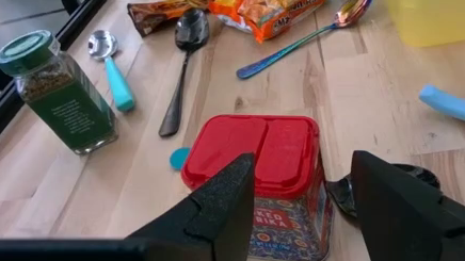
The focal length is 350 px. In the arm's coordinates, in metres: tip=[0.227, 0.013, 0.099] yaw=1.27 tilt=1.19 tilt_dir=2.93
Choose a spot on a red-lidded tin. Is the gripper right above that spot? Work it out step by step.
Red-lidded tin: pixel (293, 207)
Going straight down, the gripper lands: below the picture
Offset right in the picture ≈ -0.012 m
Offset up in the picture ≈ 0.017 m
Picture right, in the arm's axes = (cos(yaw), sin(yaw)) = (cos(1.27), sin(1.27)) = (0.296, 0.955)
Picture up, in the arm's axes = (-sin(yaw), cos(yaw)) = (-0.955, 0.296)
Move = offset right × picture right + offset up × picture up = -0.012 × (0.296, 0.955) + 0.017 × (-0.955, 0.296) = (-0.020, -0.006) m
New position = tip + move = (0.227, 0.013) + (-0.020, -0.006) = (0.207, 0.007) m
Distance to move = √((-0.020)² + (-0.006)²) = 0.021 m
Lined up (within 0.02 m)? 0.021 ≥ 0.02, so no
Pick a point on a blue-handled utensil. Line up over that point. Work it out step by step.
Blue-handled utensil: pixel (445, 102)
Going straight down, the gripper lands: below the picture
Offset right in the picture ≈ 0.095 m
Offset up in the picture ≈ 0.117 m
Picture right, in the arm's axes = (cos(yaw), sin(yaw)) = (cos(1.27), sin(1.27)) = (0.296, 0.955)
Picture up, in the arm's axes = (-sin(yaw), cos(yaw)) = (-0.955, 0.296)
Move = offset right × picture right + offset up × picture up = 0.095 × (0.296, 0.955) + 0.117 × (-0.955, 0.296) = (-0.084, 0.125) m
New position = tip + move = (0.227, 0.013) + (-0.084, 0.125) = (0.143, 0.138) m
Distance to move = √((-0.084)² + 0.125²) = 0.151 m
Lined up before moving (within 0.02 m)? 0.151 ≥ 0.02, so no
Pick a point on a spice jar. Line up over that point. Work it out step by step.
Spice jar: pixel (57, 90)
Going straight down, the gripper lands: below the picture
Offset right in the picture ≈ -0.199 m
Offset up in the picture ≈ 0.146 m
Picture right, in the arm's axes = (cos(yaw), sin(yaw)) = (cos(1.27), sin(1.27)) = (0.296, 0.955)
Picture up, in the arm's axes = (-sin(yaw), cos(yaw)) = (-0.955, 0.296)
Move = offset right × picture right + offset up × picture up = -0.199 × (0.296, 0.955) + 0.146 × (-0.955, 0.296) = (-0.198, -0.147) m
New position = tip + move = (0.227, 0.013) + (-0.198, -0.147) = (0.029, -0.134) m
Distance to move = √((-0.198)² + (-0.147)²) = 0.247 m
Lined up before moving (within 0.02 m)? 0.247 ≥ 0.02, so no
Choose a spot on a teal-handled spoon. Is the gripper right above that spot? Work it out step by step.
Teal-handled spoon: pixel (355, 6)
Going straight down, the gripper lands: below the picture
Offset right in the picture ≈ 0.059 m
Offset up in the picture ≈ 0.279 m
Picture right, in the arm's axes = (cos(yaw), sin(yaw)) = (cos(1.27), sin(1.27)) = (0.296, 0.955)
Picture up, in the arm's axes = (-sin(yaw), cos(yaw)) = (-0.955, 0.296)
Move = offset right × picture right + offset up × picture up = 0.059 × (0.296, 0.955) + 0.279 × (-0.955, 0.296) = (-0.249, 0.139) m
New position = tip + move = (0.227, 0.013) + (-0.249, 0.139) = (-0.022, 0.152) m
Distance to move = √((-0.249)² + 0.139²) = 0.285 m
Lined up (within 0.02 m)? 0.285 ≥ 0.02, so no
